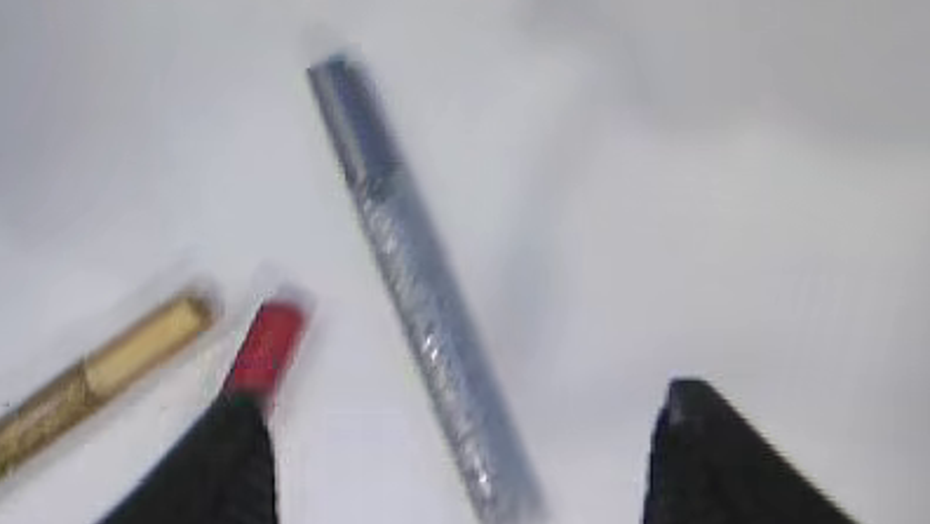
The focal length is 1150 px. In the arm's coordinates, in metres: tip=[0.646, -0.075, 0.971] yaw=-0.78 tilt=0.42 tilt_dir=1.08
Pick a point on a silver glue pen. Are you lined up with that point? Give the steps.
Silver glue pen: pixel (419, 292)
Going straight down, the gripper lands at: (527, 258)
Gap right in the image ≈ -0.026 m
Gap up in the image ≈ -0.008 m
Image right, in the arm's axes = (cos(yaw), sin(yaw)) = (cos(-0.78), sin(-0.78)) = (0.711, -0.703)
Image up, in the arm's axes = (-sin(yaw), cos(yaw)) = (0.703, 0.711)
Move = gap right · image right + gap up · image up = -0.026 · (0.711, -0.703) + (-0.008) · (0.703, 0.711) = (-0.024, 0.013) m
New position = tip + move = (0.646, -0.075) + (-0.024, 0.013) = (0.622, -0.062) m
Distance to move = √((-0.024)² + 0.013²) = 0.027 m
Lined up (within 0.02 m)? 0.027 ≥ 0.02, so no
